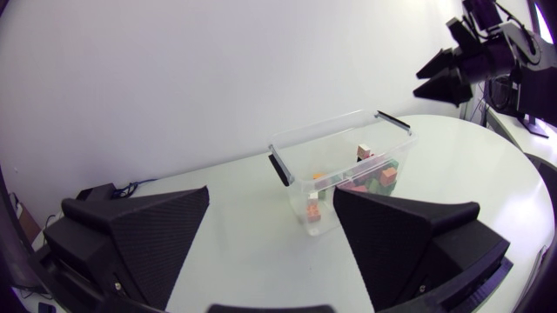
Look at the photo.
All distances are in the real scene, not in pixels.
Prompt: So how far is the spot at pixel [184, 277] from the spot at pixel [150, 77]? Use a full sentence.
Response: distance from the spot at pixel [184, 277] to the spot at pixel [150, 77] is roughly 566 mm

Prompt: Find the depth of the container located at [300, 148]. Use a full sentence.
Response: The z-distance from the camera to the container located at [300, 148] is 444 mm.

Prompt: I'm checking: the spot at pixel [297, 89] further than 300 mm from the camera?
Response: yes

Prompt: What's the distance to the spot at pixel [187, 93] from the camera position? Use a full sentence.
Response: In this image, the depth of the spot at pixel [187, 93] is roughly 573 mm.

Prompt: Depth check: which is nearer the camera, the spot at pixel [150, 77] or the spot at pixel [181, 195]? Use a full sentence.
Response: Of the two, the spot at pixel [150, 77] and the spot at pixel [181, 195], the one nearest the camera is the spot at pixel [181, 195].

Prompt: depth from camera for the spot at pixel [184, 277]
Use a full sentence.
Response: From the viewpoint of this photo, the spot at pixel [184, 277] is 313 mm away.

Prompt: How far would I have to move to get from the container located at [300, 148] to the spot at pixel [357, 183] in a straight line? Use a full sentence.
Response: A string stretched from the container located at [300, 148] to the spot at pixel [357, 183] would measure 163 mm.

